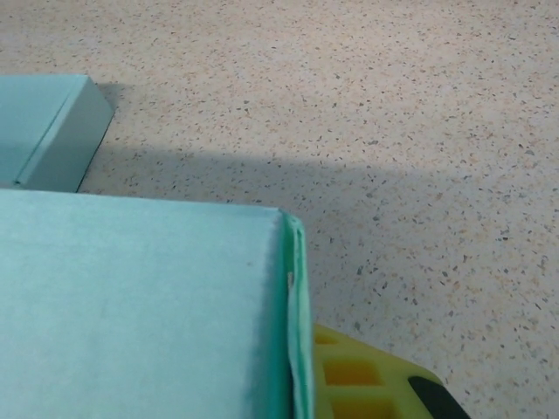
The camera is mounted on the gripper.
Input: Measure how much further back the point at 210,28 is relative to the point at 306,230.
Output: 117 mm
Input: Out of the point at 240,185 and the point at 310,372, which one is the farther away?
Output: the point at 240,185
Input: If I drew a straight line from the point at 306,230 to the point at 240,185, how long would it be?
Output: 58 mm
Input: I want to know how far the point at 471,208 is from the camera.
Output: 212 mm
